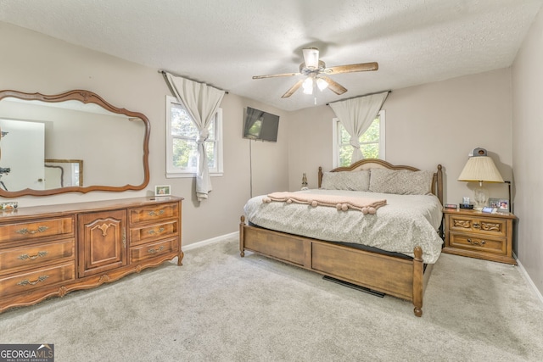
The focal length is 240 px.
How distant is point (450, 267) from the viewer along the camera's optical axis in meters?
2.91

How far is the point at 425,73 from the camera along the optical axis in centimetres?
349

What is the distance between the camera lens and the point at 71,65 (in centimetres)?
263

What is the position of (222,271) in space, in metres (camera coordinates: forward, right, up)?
(2.84, -0.57, -1.07)

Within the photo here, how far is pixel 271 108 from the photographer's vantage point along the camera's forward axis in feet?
16.8

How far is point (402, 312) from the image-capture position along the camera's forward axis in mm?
1988

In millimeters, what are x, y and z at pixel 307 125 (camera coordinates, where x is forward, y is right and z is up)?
(5297, 791, 1229)

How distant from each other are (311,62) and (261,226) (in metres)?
2.03

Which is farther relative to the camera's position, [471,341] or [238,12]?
[238,12]

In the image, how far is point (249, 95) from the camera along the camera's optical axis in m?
4.41

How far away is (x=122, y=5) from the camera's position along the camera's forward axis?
2051mm

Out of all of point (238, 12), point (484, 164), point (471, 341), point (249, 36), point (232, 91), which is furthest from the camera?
point (232, 91)

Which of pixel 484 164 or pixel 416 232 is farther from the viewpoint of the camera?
pixel 484 164

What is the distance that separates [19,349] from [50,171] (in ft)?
5.36

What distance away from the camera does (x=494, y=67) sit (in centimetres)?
329

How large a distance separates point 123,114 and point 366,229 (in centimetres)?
310

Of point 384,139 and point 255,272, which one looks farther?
point 384,139

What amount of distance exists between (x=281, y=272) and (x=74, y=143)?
2.72 m

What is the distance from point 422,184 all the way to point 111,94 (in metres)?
4.48

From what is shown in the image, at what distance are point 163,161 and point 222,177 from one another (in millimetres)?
1058

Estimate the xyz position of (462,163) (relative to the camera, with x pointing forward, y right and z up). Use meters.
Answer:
(3.67, 2.91, 0.27)

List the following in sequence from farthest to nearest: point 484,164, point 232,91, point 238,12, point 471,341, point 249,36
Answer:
point 232,91, point 484,164, point 249,36, point 238,12, point 471,341

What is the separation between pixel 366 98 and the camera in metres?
4.38
